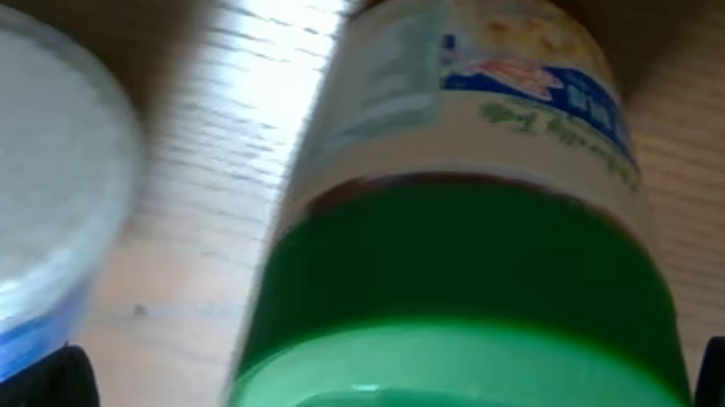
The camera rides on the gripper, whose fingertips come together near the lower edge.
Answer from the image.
left-right and up-down from the tool axis to the printed label located at [468, 91] - right by 0.5 inches / up by 1.5 inches
the green-lidded jar located at [460, 393] separation from fingertips - 0.7 inches
fingertips to the printed label located at [468, 91] along approach axis - 1.0 inches
